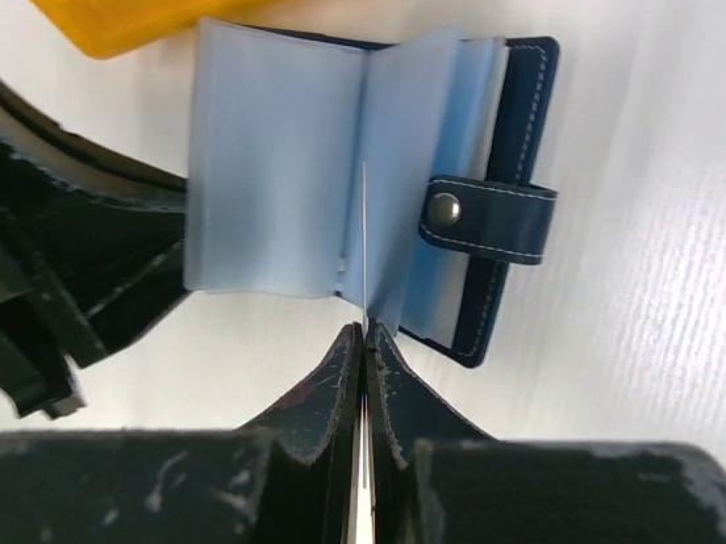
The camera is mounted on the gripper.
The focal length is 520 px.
[INFO] pixel (x=137, y=439) z distance from camera: 34 mm.
[INFO] pixel (x=316, y=318) z distance from camera: 228 mm.
[INFO] viewer distance to pixel (x=217, y=268): 193 mm.
[INFO] lens-to-pixel (x=608, y=229) distance: 183 mm.
[INFO] pixel (x=639, y=404) distance from viewpoint: 188 mm.
[INFO] camera depth of pixel (x=346, y=114): 185 mm.
[INFO] Euclidean distance pixel (x=543, y=386) to pixel (x=346, y=114): 128 mm.
